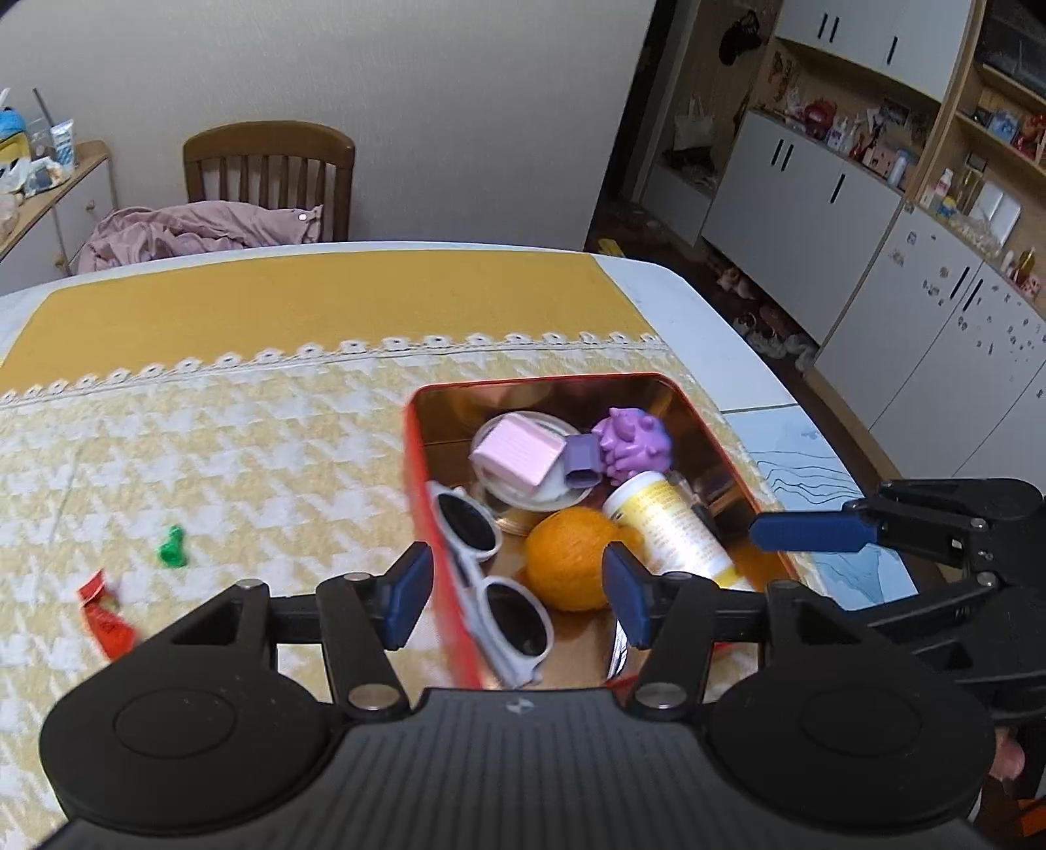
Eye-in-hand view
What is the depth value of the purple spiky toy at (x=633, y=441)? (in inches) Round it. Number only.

12

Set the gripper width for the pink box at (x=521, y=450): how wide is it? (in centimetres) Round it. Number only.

4

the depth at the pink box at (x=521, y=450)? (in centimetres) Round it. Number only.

29

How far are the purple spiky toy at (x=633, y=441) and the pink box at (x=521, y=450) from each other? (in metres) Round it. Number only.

0.07

